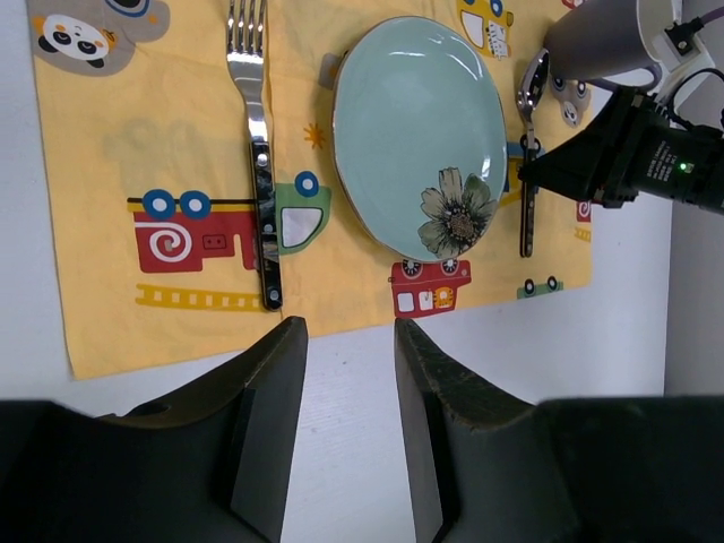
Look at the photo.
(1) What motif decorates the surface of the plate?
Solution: A flower
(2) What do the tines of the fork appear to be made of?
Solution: Metal
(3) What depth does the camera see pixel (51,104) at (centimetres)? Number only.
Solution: 23.2
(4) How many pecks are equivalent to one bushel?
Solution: Four pecks
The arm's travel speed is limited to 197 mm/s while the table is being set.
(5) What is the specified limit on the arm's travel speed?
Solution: The arm's travel speed is limited to 197 mm/s.
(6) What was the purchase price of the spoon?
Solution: Cannot be determined from the photo
